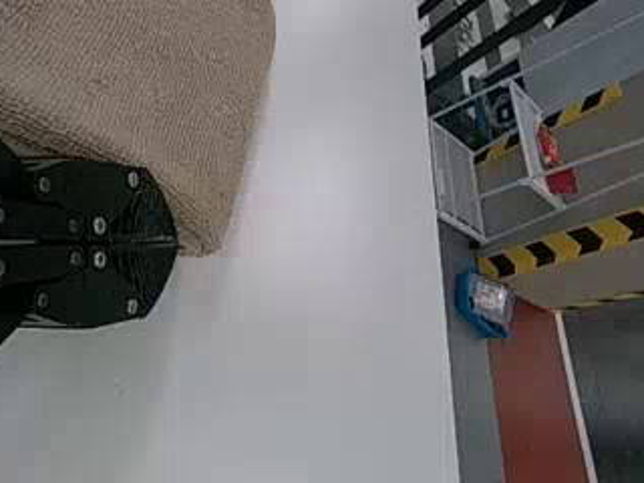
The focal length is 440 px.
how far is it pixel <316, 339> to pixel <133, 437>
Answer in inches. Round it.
The segment joining pixel <316, 339> and pixel <133, 437> has a length of 5 inches.
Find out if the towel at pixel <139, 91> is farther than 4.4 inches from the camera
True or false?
True.
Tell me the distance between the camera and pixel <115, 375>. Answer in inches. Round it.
The distance from the camera to pixel <115, 375> comes out to 8 inches.
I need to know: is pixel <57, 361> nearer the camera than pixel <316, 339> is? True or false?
True.
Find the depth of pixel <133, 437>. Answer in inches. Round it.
The distance from the camera to pixel <133, 437> comes out to 7 inches.
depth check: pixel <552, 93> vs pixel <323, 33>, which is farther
In this photo, of pixel <552, 93> and pixel <323, 33>, the more distant one is pixel <552, 93>.
